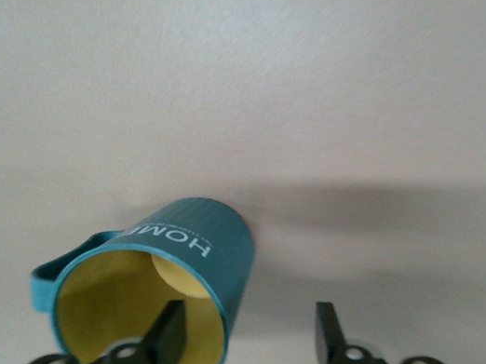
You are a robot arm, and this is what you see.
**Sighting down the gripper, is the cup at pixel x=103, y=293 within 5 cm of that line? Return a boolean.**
False

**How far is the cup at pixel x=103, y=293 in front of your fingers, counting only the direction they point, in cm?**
Around 3.1 cm forward.

